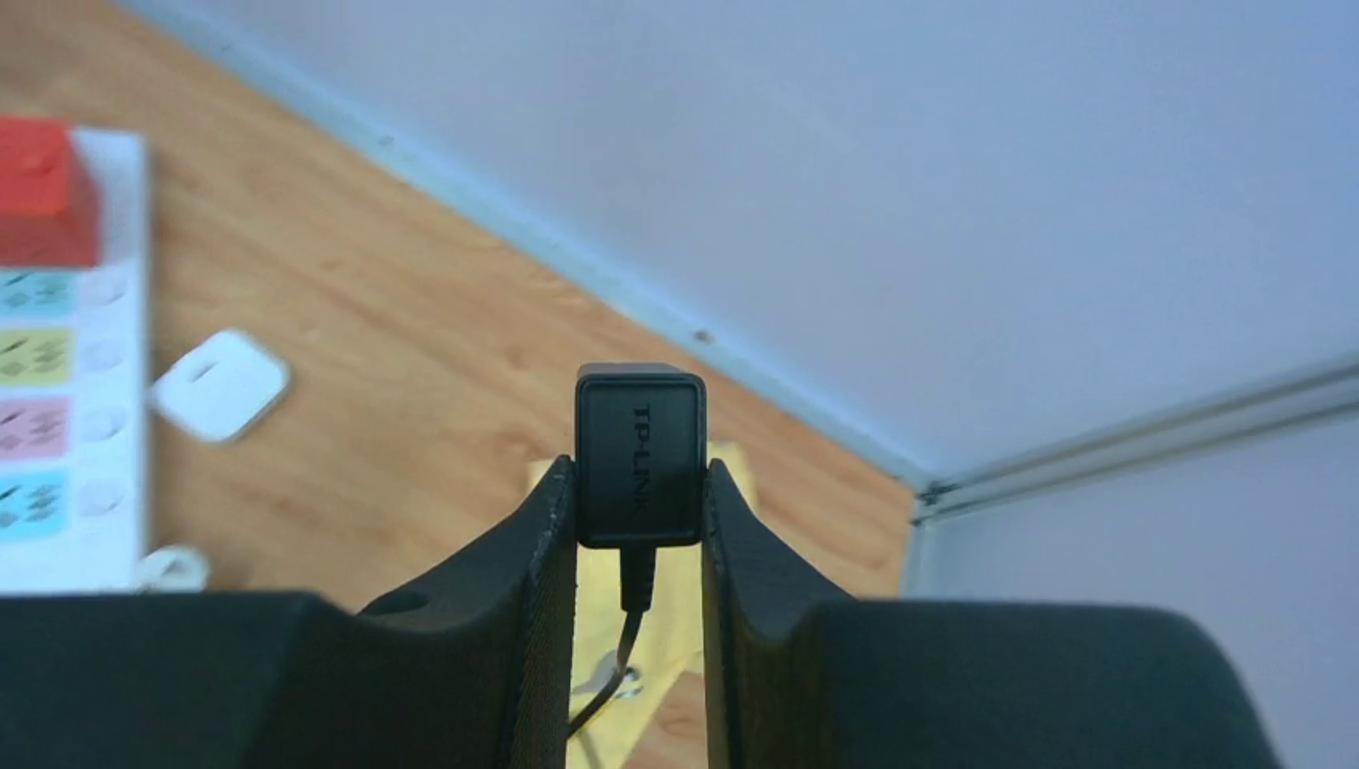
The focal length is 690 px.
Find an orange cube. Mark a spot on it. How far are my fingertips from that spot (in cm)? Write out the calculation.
Where the fingertips would meet: pixel (645, 471), depth ~ 14.9 cm
Orange cube: pixel (48, 199), depth ~ 35.7 cm
Forward = object depth - fingertip depth = 35.7 - 14.9 = 20.8 cm
Right of the fingertips ~ -32.1 cm
Down from the fingertips ~ -11.4 cm
Distance = sqrt(forward**2 + right**2 + down**2) = sqrt(20.8**2 + (-32.1)**2 + (-11.4)**2) = 39.9 cm
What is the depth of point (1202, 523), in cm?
47.6
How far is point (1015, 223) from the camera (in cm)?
43.9
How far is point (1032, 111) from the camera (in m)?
0.38
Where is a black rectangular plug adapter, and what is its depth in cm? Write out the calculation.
Position in the image: (638, 399)
Edges: (641, 364), (641, 547)
Span in pixels = 547 - 364 = 183 px
True span ~ 3.6 cm
Depth = focal length * true span / span in pixels = 690 * 3.6 / 183 = 13.6 cm
